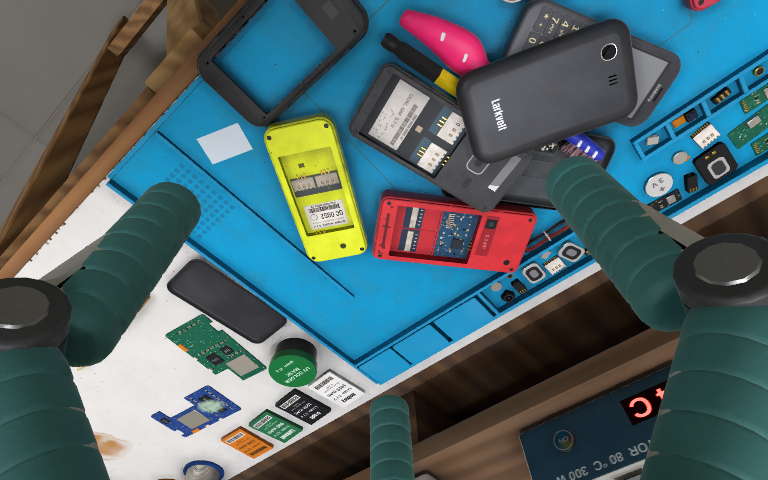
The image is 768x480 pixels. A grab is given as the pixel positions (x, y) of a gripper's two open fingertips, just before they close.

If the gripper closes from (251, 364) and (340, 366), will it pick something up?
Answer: Yes

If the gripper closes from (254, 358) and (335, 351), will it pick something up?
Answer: Yes

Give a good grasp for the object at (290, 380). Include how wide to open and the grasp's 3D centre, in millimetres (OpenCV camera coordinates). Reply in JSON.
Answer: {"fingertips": [[260, 351], [329, 361]], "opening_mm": 66, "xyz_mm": [-84, 110, 421]}

